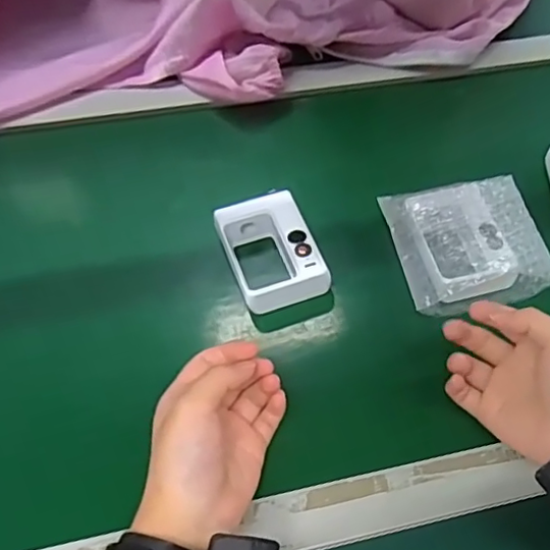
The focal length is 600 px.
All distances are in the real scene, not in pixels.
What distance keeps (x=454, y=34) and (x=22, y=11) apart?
0.432 m

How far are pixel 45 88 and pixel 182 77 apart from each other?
0.119 metres

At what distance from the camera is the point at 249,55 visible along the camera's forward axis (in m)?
0.626

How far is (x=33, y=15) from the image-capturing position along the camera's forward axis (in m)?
0.725

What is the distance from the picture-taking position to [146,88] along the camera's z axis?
0.654 m

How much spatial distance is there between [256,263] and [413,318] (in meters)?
0.137

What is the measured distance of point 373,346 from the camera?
441 mm

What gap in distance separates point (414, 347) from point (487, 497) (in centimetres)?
13.2

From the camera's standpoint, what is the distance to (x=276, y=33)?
63.4cm

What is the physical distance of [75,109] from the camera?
64.8cm

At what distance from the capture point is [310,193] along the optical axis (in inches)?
28.56

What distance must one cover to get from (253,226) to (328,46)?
241 millimetres

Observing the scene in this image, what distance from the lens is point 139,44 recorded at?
647 millimetres

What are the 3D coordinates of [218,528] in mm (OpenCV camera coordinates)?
(-29, 139, 321)

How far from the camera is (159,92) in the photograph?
2.140ft

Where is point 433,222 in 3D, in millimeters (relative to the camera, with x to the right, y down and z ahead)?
(127, -39, 463)

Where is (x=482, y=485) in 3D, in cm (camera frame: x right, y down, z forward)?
(13.0, 13.2, 34.0)

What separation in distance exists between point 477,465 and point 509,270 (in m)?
0.147
